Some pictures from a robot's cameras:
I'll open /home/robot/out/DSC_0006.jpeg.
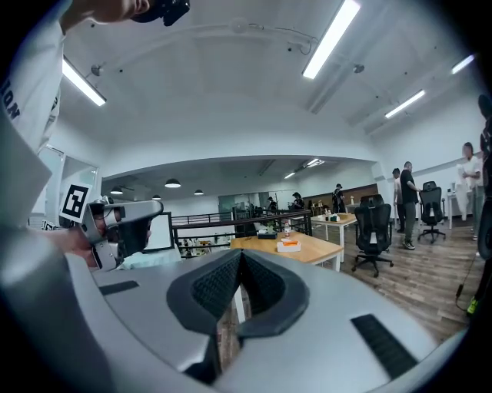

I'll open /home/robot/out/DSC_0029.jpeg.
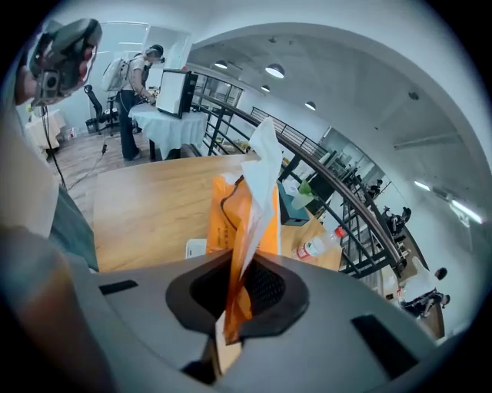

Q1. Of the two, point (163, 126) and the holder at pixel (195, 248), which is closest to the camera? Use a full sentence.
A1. Between the holder at pixel (195, 248) and point (163, 126), the nearer to the camera turns out to be the holder at pixel (195, 248).

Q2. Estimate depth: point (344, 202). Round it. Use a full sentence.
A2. The estimated depth of point (344, 202) from the camera is 10 ft.

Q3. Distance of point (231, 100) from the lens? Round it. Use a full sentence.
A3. Measured from the camera, point (231, 100) is 21 ft away.

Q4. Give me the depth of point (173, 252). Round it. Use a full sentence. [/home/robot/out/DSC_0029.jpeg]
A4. Point (173, 252) sits 1 ft from the camera.

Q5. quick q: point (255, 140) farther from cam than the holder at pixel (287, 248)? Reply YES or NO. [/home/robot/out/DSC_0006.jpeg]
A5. YES

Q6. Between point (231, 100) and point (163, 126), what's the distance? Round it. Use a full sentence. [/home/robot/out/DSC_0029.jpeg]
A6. Point (163, 126) lies at a distance from point (231, 100) of about 26 ft.

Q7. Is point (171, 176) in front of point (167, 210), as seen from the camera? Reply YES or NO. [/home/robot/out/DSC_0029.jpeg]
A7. NO

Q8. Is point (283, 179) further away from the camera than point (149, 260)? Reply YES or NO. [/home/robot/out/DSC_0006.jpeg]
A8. YES

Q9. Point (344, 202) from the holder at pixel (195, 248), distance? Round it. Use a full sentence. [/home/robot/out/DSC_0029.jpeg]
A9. Measured in 3D, the distance from point (344, 202) to the holder at pixel (195, 248) is 14 ft.

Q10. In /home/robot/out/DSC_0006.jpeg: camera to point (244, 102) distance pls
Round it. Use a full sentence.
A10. The image puts point (244, 102) at a depth of 8 ft.

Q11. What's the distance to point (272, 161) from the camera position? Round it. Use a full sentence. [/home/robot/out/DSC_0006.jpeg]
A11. The distance between the lens and point (272, 161) is 19 ft.

